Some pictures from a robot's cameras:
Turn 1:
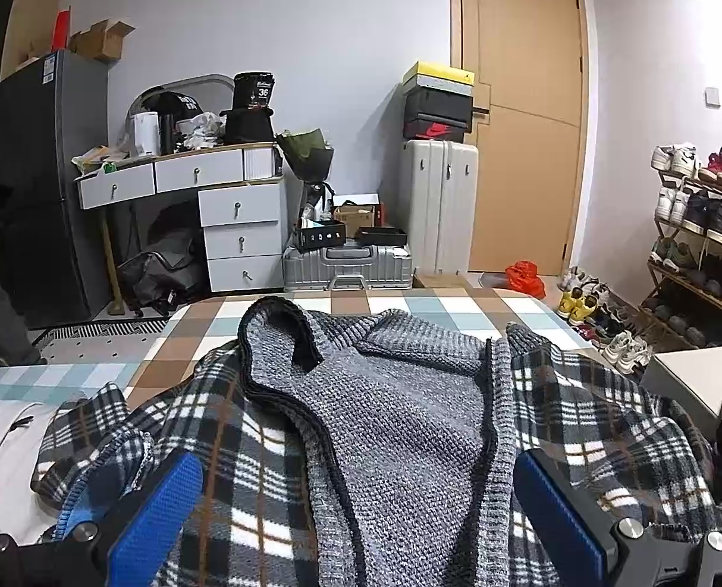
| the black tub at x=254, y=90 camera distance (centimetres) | 121.5 |
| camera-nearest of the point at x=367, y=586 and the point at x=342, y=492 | point at x=367, y=586 |
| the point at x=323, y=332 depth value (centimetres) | 42.1 |
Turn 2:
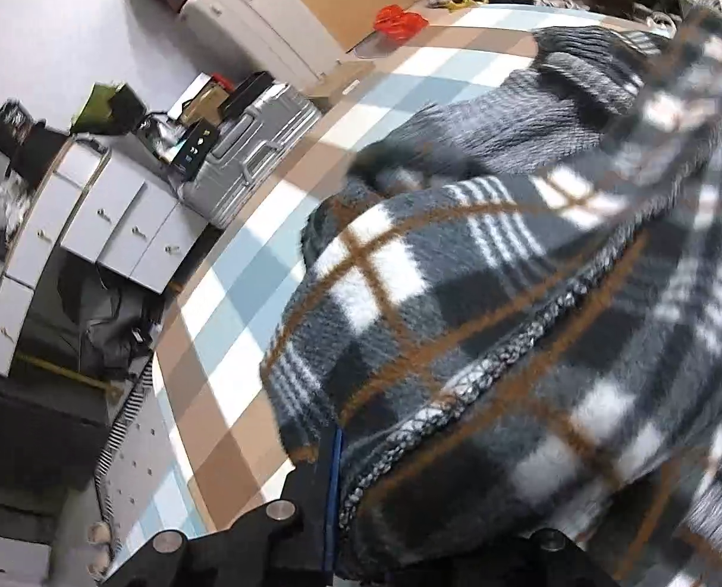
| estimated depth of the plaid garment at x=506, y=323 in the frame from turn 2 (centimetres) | 9.8 |
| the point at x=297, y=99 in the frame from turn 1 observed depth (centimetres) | 160.2 |
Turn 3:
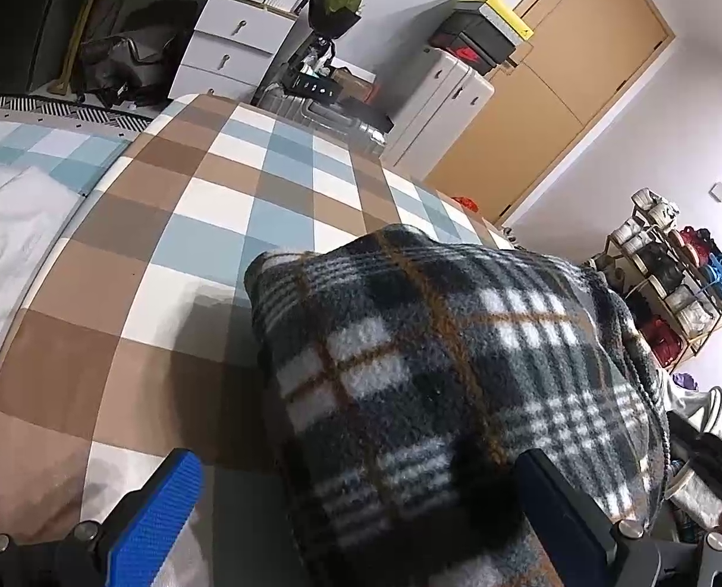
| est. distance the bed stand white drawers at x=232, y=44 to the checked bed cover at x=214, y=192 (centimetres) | 108.4 |
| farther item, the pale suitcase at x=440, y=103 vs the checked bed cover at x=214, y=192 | pale suitcase |
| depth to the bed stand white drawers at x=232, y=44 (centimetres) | 96.9 |
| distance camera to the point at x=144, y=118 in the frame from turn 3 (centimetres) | 105.3 |
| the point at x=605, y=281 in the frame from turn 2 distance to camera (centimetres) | 9.2 |
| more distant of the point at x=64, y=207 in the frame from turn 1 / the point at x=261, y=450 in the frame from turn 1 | point at x=64, y=207 in the frame from turn 1 |
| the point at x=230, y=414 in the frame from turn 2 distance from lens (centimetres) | 30.0 |
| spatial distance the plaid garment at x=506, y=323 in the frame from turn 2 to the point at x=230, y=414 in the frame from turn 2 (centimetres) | 27.6 |
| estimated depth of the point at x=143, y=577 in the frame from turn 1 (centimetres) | 5.4 |
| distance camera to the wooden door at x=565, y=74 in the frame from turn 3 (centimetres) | 149.0 |
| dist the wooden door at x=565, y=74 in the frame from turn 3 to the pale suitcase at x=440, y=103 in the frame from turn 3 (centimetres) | 96.3 |
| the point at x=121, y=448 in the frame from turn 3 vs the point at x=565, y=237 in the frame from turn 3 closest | point at x=121, y=448 in the frame from turn 3 |
